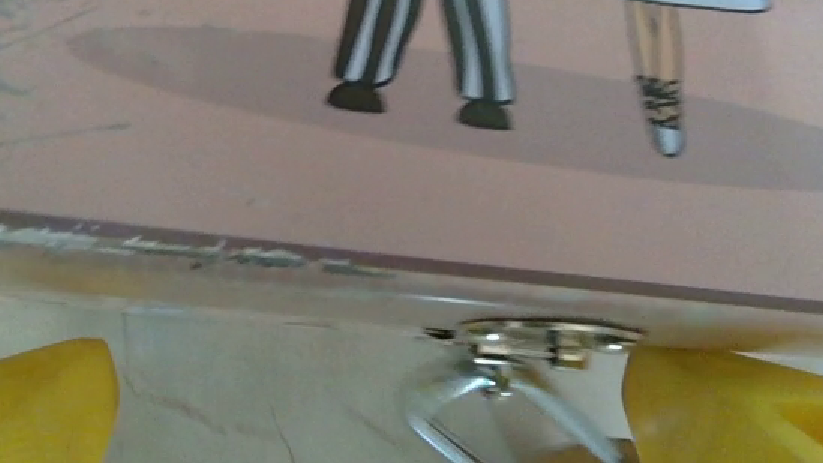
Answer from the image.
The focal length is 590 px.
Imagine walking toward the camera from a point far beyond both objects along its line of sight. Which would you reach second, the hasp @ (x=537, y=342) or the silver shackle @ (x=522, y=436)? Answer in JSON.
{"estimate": "the hasp"}
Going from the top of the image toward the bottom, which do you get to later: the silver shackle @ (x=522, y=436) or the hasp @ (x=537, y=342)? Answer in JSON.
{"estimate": "the silver shackle"}
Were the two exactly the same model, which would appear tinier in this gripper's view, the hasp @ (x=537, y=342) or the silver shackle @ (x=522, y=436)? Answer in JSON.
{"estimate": "the silver shackle"}
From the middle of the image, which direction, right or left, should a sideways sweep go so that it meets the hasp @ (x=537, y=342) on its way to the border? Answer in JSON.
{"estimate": "right"}
